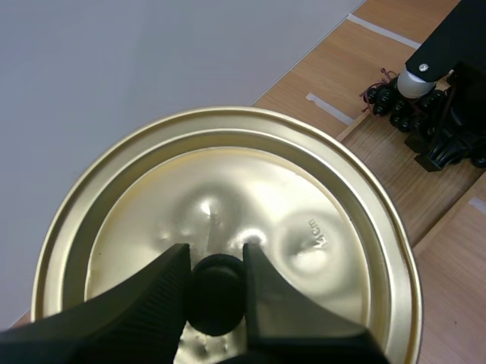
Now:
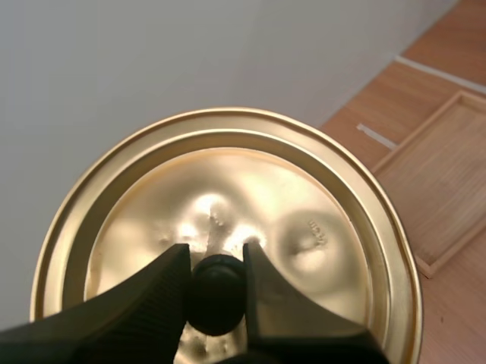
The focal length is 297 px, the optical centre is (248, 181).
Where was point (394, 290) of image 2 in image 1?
moved
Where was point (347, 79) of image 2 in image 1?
out of view
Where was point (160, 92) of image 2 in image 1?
out of view
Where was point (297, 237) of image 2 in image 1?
moved
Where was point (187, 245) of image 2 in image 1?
moved
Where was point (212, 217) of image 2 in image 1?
moved
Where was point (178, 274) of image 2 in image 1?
on the gripper
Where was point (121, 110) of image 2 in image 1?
out of view
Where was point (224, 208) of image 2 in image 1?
moved
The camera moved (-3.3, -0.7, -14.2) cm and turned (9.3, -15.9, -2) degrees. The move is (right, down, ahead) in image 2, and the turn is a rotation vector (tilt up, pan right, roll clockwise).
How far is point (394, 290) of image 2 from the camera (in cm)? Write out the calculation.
Match in image 1: it moved, so can't triangulate
Depth by eye ~ 12.4 cm
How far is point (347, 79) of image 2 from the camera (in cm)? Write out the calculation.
Match in image 1: out of view, so can't triangulate
Depth by eye ~ 49.4 cm
